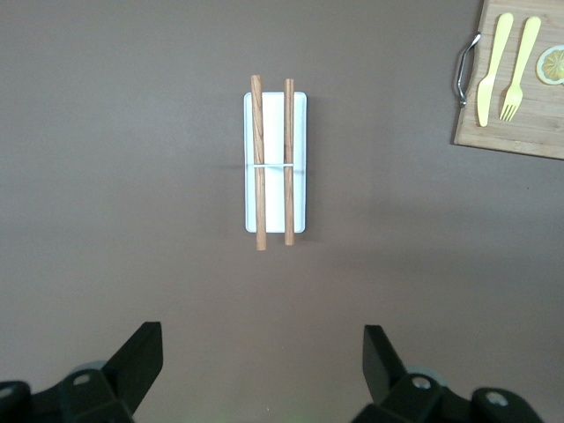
Say the depth of the point at (40, 402). Answer in inches.
Answer: about 4 inches
Distance between the point at (40, 402) and the point at (324, 15) please
Answer in inches.
Answer: about 24 inches
I want to know how far the point at (542, 284) is from the point at (122, 137). Answer in inches.
Answer: about 31 inches
what depth is the point at (23, 16) at
Answer in inches.
Answer: about 23 inches
